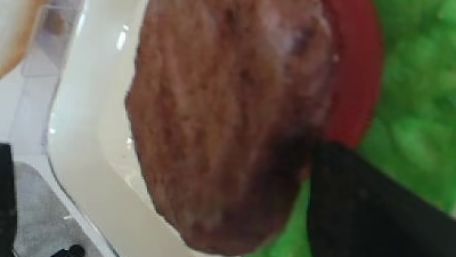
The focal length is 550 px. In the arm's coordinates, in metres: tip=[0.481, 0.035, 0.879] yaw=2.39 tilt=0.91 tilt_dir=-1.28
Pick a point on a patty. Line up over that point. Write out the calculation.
Patty: at (234, 83)
Spot straight below the gripper: (204, 171)
Offset right in the image ≈ 0.009 m
Offset up in the image ≈ 0.021 m
Image right, in the arm's axes = (cos(yaw), sin(yaw)) = (cos(2.39), sin(2.39)) = (-0.731, 0.683)
Image up, in the arm's axes = (-sin(yaw), cos(yaw)) = (-0.683, -0.731)
Move = offset right × image right + offset up × image up = 0.009 × (-0.731, 0.683) + 0.021 × (-0.683, -0.731) = (-0.021, -0.009) m
Target = tip + move = (0.481, 0.035) + (-0.021, -0.009) = (0.460, 0.026) m
Distance to move = √((-0.021)² + (-0.009)²) = 0.023 m
Lined up before the move (within 0.02 m)? 0.023 ≥ 0.02, so no
